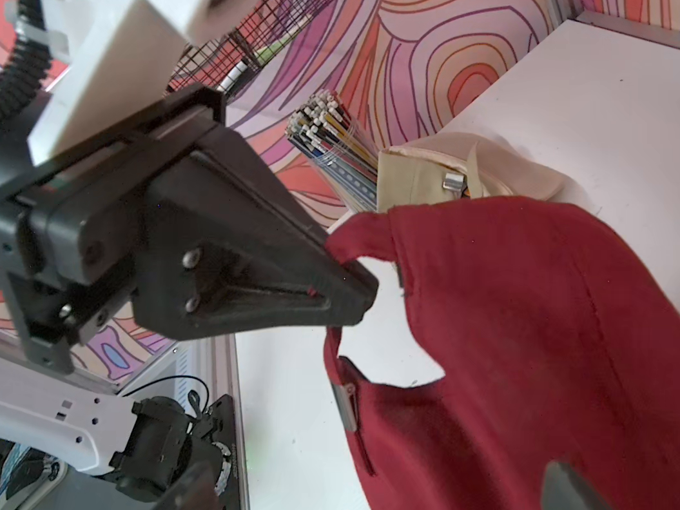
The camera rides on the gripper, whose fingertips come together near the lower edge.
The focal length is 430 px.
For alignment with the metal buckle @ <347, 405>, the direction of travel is left.
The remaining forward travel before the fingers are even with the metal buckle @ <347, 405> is 5 cm.
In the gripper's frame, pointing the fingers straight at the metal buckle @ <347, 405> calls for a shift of 1 cm left and 3 cm down.
